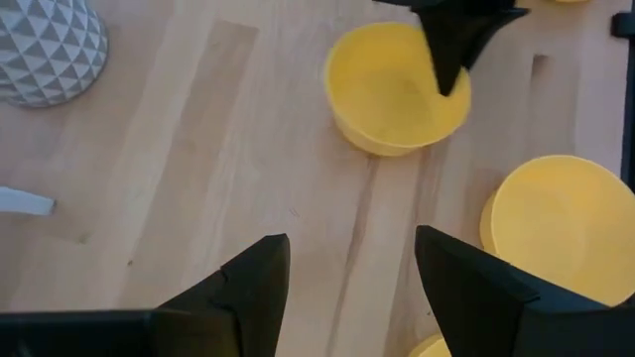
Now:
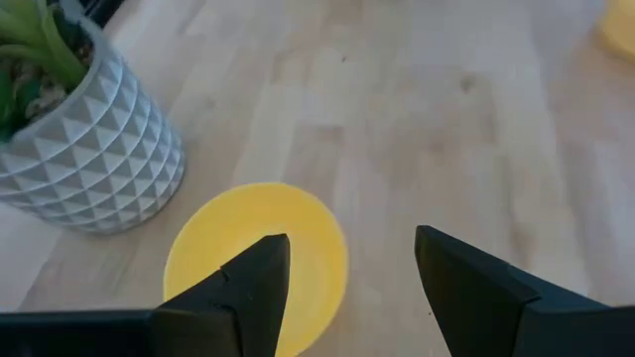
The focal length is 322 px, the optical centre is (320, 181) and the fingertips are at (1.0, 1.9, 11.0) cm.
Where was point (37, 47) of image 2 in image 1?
out of view
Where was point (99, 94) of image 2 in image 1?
out of view
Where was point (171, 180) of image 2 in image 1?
[91, 64]
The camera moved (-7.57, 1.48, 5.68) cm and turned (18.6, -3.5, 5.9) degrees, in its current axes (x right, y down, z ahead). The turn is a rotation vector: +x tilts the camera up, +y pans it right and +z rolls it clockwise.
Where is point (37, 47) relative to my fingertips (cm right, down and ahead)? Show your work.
Match in image 1: out of view, so can't triangulate
Depth ≈ 17.7 cm
Right of the camera ≈ -15.7 cm
Down from the camera ≈ -7.5 cm
From the fingertips = (right, down, depth) - fingertips = (-15.7, -7.5, 17.7) - (1.0, 1.9, 11.0) = (-16.7, -9.4, 6.7) cm
Between the fingers? no
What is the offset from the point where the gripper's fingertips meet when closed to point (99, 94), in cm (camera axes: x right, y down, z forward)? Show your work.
Match in image 1: out of view, so can't triangulate
Depth ≈ 19.5 cm
Right of the camera ≈ -13.5 cm
Down from the camera ≈ -5.4 cm
From the fingertips = (right, down, depth) - fingertips = (-13.5, -5.4, 19.5) - (1.0, 1.9, 11.0) = (-14.5, -7.3, 8.5) cm
Between the fingers? no
